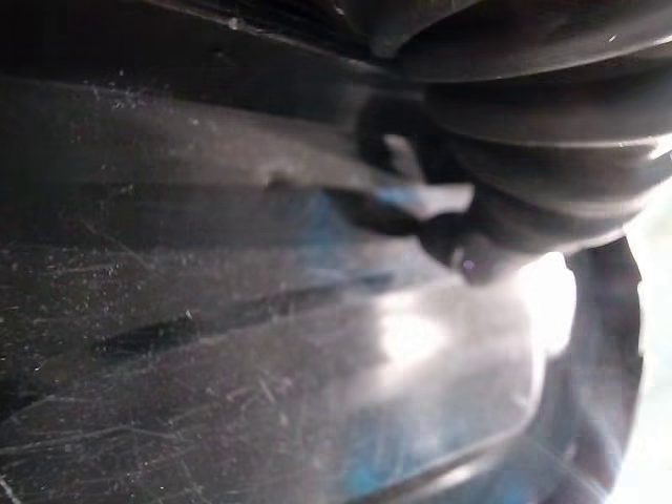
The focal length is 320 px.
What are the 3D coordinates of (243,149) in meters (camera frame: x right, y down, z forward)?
(-0.029, -0.032, 0.088)

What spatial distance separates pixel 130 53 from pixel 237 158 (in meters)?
0.031

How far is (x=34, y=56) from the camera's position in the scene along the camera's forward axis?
0.211 feet

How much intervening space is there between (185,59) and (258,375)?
3.34 inches

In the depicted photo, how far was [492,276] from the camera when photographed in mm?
93

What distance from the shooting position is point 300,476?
0.101 m

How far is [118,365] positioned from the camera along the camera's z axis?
7.8 cm

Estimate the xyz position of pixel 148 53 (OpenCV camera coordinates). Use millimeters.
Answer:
(-45, -47, 71)

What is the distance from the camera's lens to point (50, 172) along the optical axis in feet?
0.230

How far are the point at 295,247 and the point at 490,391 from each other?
113mm

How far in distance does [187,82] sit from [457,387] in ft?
0.464

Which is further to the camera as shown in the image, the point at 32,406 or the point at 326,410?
the point at 326,410

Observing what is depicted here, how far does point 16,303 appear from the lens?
0.227 ft

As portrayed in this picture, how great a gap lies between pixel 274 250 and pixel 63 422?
2.53 inches

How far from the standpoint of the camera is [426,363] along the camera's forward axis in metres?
0.126

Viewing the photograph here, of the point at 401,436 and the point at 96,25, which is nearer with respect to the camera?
the point at 96,25

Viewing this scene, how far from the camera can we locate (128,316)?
3.11 inches

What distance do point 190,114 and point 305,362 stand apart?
0.255ft

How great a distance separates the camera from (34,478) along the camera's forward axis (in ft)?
0.230

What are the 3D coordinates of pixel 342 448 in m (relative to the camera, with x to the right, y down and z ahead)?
(-0.001, 0.063, 0.108)

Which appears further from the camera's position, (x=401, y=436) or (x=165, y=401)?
(x=401, y=436)
